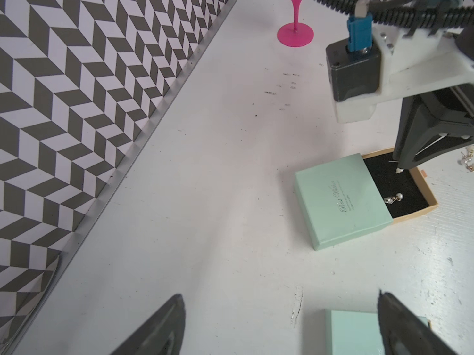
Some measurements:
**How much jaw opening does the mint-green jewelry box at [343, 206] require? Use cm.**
roughly 9.6 centimeters

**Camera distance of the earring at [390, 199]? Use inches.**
roughly 10.7 inches

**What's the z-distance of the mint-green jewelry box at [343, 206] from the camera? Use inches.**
roughly 10.1 inches

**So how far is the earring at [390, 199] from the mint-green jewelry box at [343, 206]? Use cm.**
roughly 6.7 centimeters

